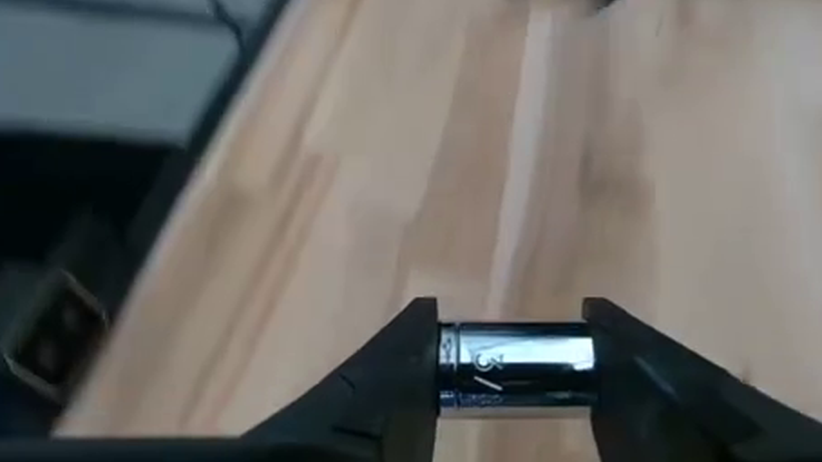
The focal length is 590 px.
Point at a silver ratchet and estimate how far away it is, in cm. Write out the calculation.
Pixel: (518, 366)
Edge pixels: (515, 324), (516, 409)
Size in the image = sqrt((516 - 515)^2 + (409 - 324)^2) = 85 px
Physical size ≈ 1.4 cm
Depth = focal length * physical size / size in the image = 590 * 1.4 / 85 = 9.7 cm
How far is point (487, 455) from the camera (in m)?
0.26
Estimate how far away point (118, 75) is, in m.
1.59
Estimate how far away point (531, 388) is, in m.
0.09
